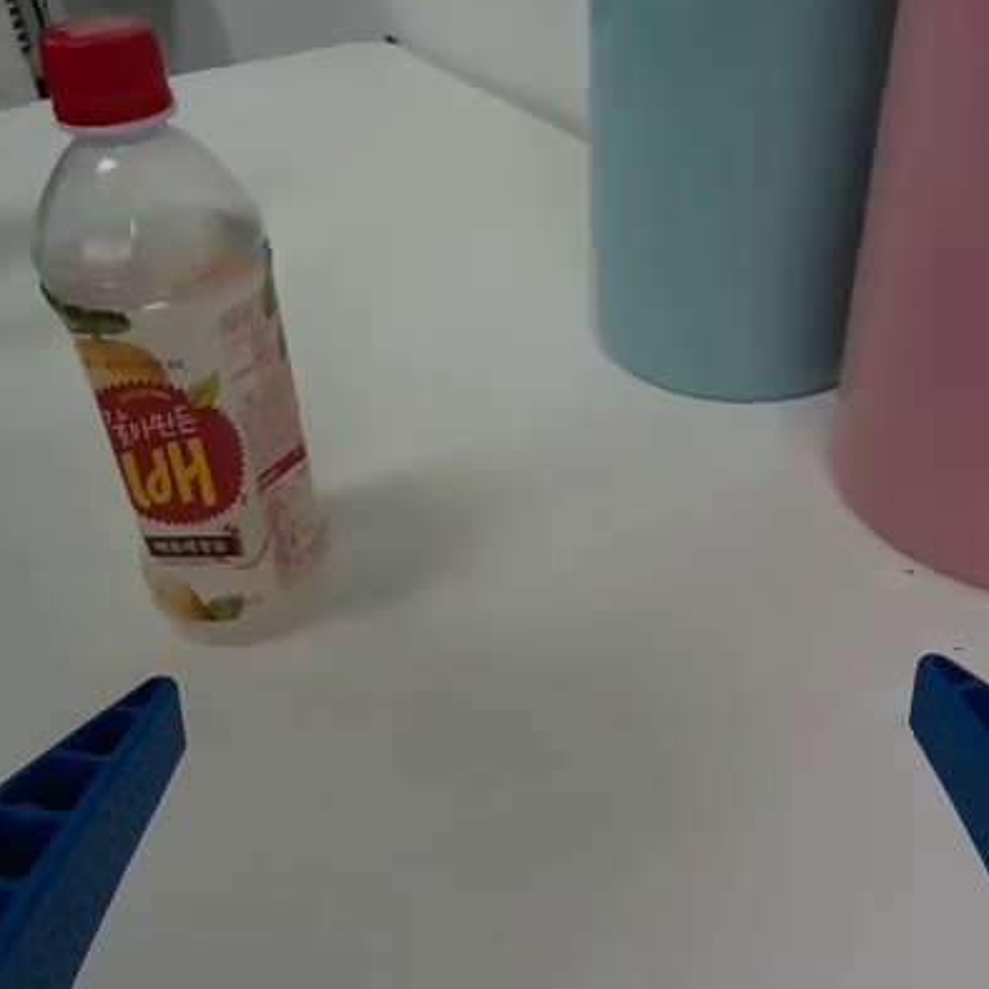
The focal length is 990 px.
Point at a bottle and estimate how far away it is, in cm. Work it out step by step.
Pixel: (176, 352)
Edges: (66, 24), (276, 599)
Apparent size = √((276 − 66)² + (599 − 24)²) = 612 px
Actual size ≈ 19.5 cm
Distance from the camera = focal length × actual size / apparent size = 990 × 19.5 / 612 = 31.5 cm
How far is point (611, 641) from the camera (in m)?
0.36
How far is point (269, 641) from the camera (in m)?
0.36
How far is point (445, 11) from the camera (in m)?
0.90
